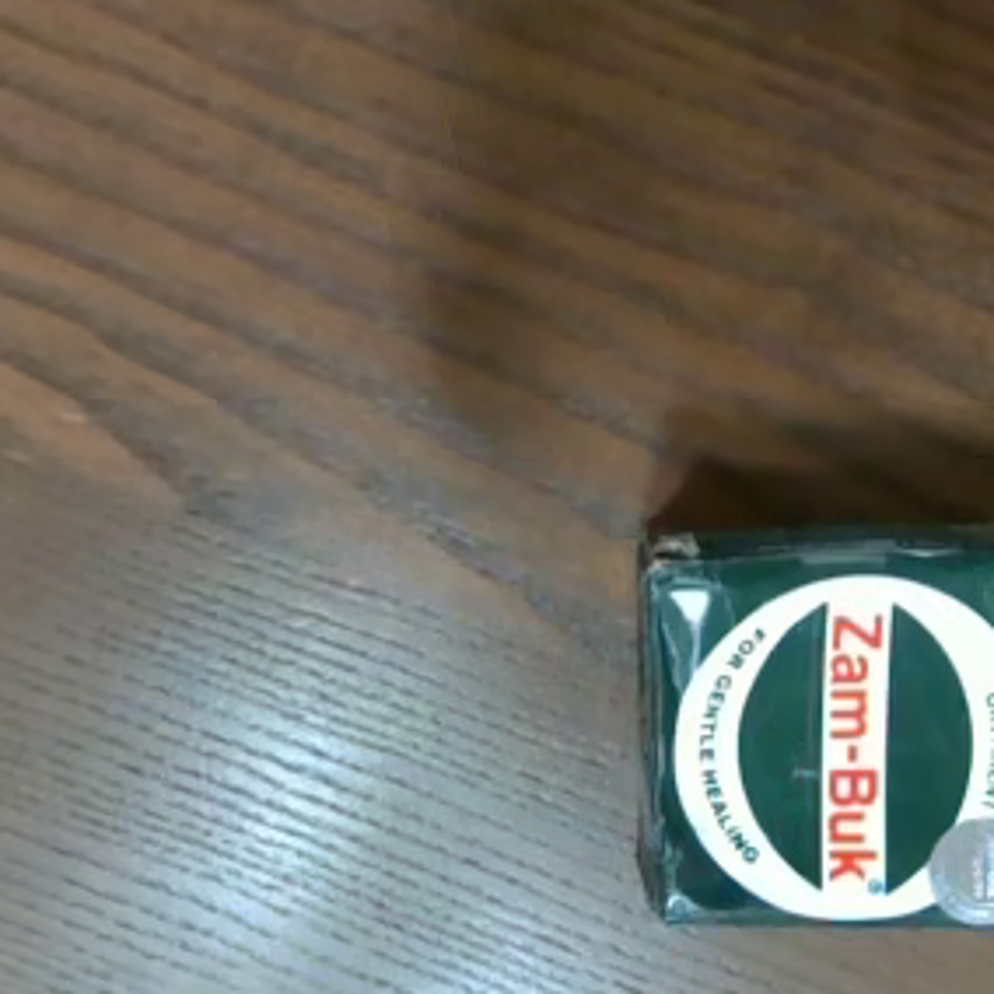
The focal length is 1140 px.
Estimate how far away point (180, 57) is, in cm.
19.1
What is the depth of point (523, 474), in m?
0.198
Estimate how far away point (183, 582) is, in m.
0.209
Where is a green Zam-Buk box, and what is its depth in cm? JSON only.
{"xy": [848, 649], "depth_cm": 17.2}
